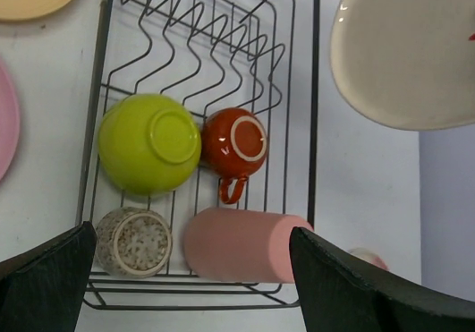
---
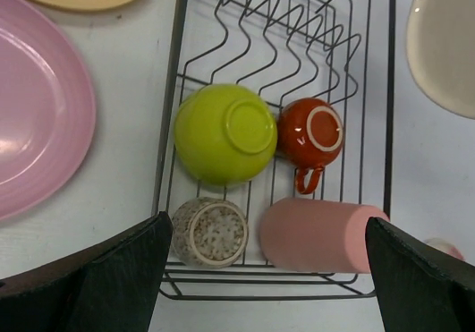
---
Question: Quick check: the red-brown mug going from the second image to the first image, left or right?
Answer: Left

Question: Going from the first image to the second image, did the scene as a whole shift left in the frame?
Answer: No

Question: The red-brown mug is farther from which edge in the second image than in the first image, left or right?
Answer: Left

